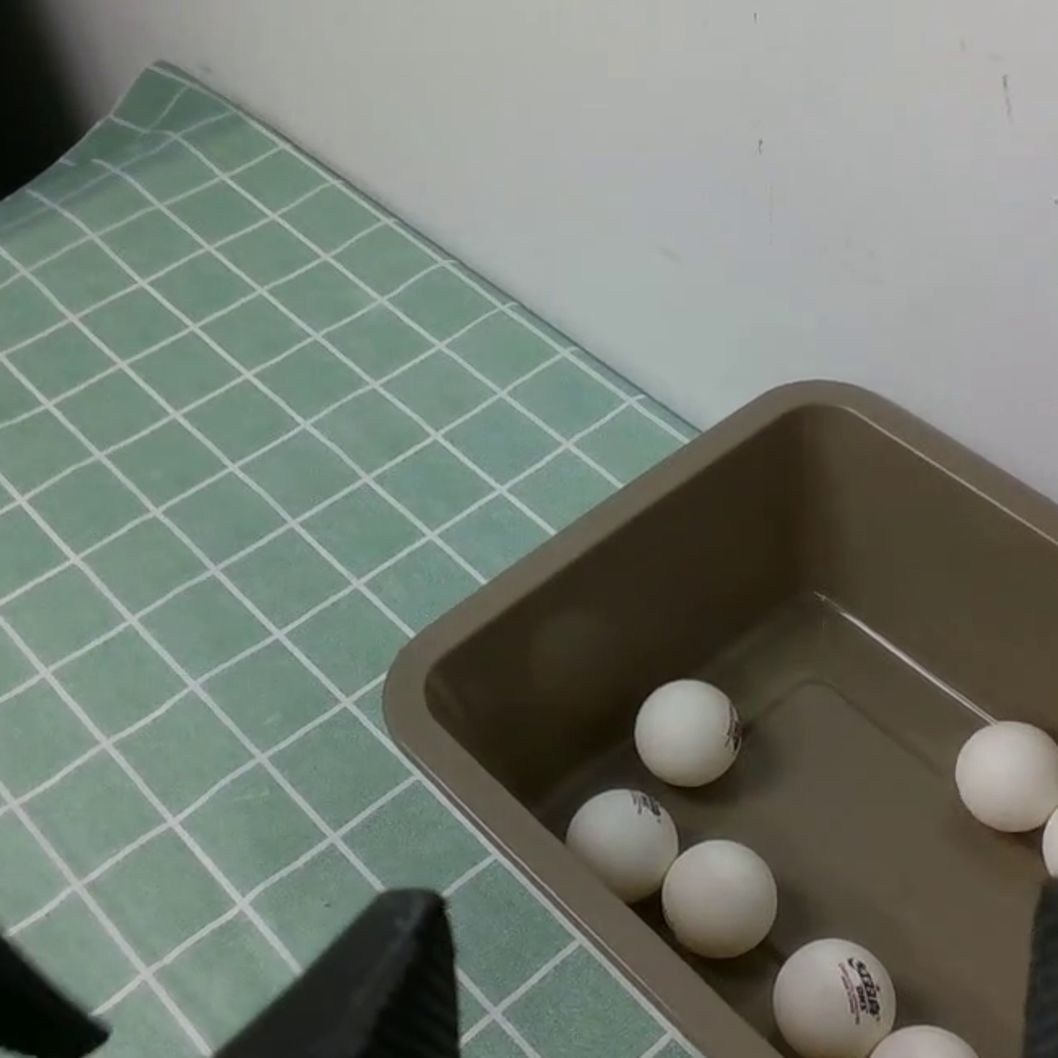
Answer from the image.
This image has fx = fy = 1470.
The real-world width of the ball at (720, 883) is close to 4 cm.
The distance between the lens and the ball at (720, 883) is 52 cm.
